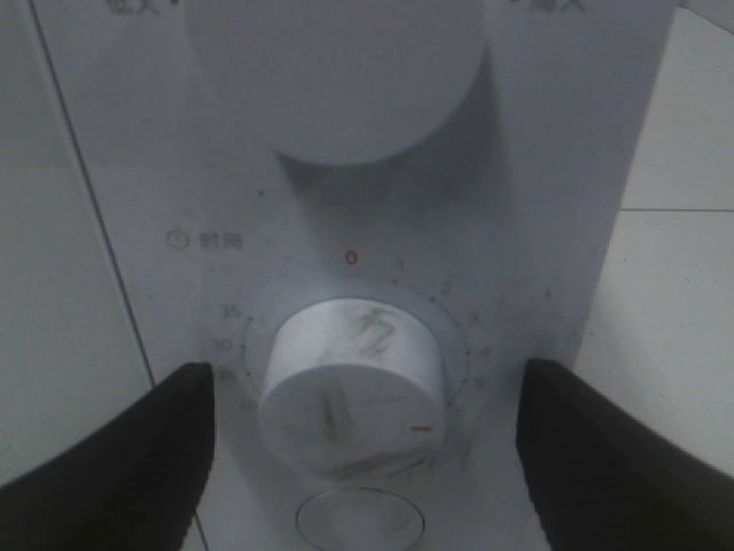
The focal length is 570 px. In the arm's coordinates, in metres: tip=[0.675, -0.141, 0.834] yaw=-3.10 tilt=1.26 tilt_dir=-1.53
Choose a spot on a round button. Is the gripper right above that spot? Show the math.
Round button: pixel (361, 524)
Going straight down, the gripper lands at: (367, 401)
Error right in the picture ≈ 0.000 m
Error up in the picture ≈ 0.003 m
Picture right, in the arm's axes = (cos(yaw), sin(yaw)) = (cos(-3.10), sin(-3.10)) = (-0.999, -0.042)
Picture up, in the arm's axes = (-sin(yaw), cos(yaw)) = (0.042, -0.999)
Move = error right * picture right + error up * picture up = 0.000 * (-0.999, -0.042) + 0.003 * (0.042, -0.999) = (0.000, -0.003) m
New position = tip + move = (0.675, -0.141) + (0.000, -0.003) = (0.675, -0.144) m
Distance to move = sqrt(0.000^2 + (-0.003)^2) = 0.003 m
Lined up (within 0.02 m)? 0.003 < 0.02, so yes
